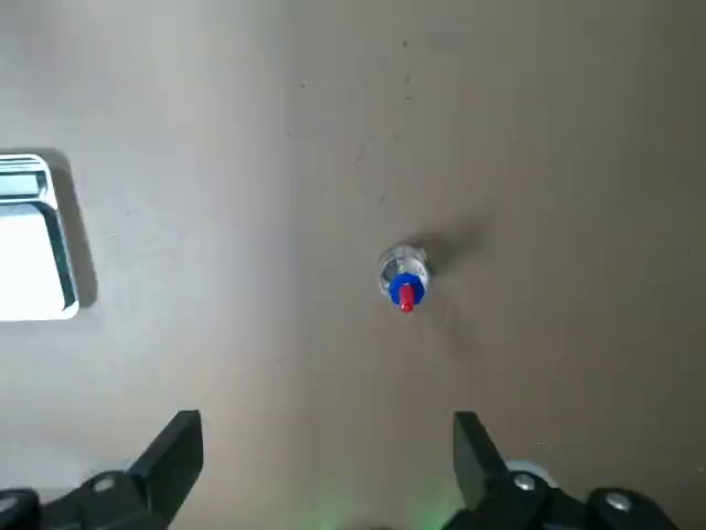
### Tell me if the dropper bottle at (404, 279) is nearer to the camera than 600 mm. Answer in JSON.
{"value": true}

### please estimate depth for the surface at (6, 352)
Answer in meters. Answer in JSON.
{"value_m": 0.58}

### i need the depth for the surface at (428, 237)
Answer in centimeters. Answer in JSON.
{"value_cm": 52}

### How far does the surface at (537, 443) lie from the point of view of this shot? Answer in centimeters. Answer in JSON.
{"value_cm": 59}

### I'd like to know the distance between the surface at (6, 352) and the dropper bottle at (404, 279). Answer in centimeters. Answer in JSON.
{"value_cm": 56}

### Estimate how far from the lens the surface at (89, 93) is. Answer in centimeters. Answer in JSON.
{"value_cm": 49}

